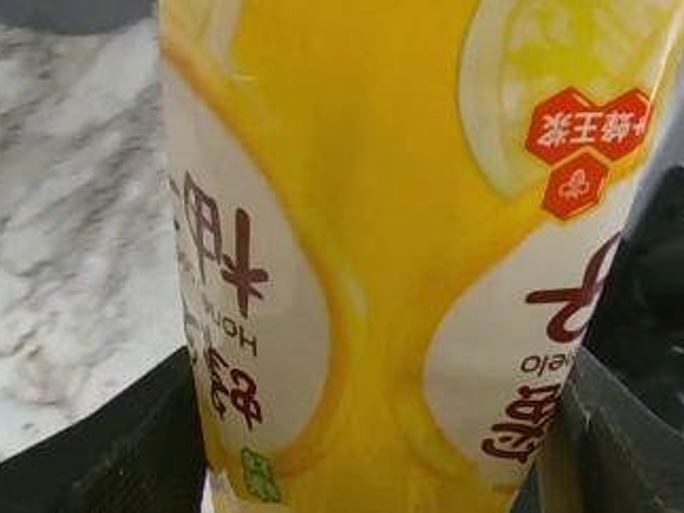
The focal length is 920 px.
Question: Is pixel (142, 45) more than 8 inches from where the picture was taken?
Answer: Yes

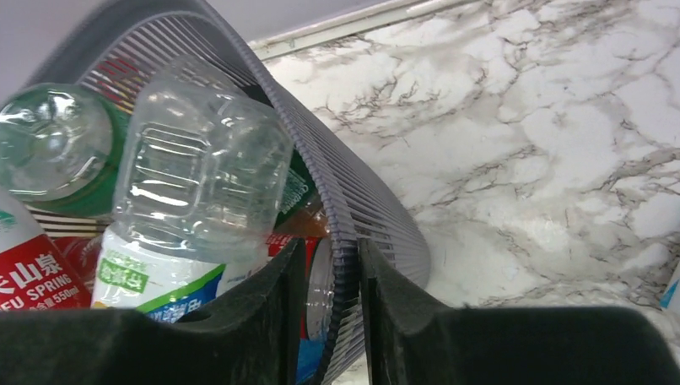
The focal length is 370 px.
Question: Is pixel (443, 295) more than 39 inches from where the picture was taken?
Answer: No

